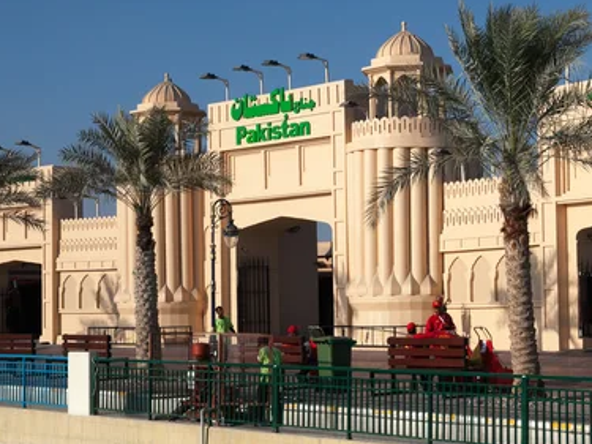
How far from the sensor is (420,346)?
19310 mm

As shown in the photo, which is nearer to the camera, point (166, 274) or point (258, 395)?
point (258, 395)

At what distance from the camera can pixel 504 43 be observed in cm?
2041

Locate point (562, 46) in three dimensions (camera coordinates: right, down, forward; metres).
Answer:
(4.19, -2.76, 20.87)

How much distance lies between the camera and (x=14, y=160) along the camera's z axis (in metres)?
36.6

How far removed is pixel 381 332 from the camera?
34.3m

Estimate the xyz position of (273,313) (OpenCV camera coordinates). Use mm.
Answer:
(-670, 2789, 41020)

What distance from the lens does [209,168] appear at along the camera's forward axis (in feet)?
101

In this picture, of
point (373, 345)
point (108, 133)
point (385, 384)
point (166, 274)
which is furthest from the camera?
point (166, 274)

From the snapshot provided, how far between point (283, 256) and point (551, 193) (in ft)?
39.4

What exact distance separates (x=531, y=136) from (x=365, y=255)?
46.2 ft

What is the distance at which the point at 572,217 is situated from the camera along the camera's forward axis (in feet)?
104

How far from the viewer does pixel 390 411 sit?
15675 millimetres

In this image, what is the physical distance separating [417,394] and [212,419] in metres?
3.81

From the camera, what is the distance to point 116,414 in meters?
19.9

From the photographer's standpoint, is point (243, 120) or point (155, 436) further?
point (243, 120)

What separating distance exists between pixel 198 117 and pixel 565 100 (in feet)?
73.4

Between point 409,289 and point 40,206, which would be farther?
point 40,206

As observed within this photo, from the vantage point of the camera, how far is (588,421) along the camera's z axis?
13.4 m

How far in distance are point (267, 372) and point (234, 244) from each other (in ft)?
61.7

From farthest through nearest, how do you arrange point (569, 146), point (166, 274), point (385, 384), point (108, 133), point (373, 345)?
1. point (166, 274)
2. point (373, 345)
3. point (108, 133)
4. point (569, 146)
5. point (385, 384)

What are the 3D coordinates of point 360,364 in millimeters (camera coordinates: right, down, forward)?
(1471, 3227, 30493)

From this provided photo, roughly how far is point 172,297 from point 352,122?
8.32 metres
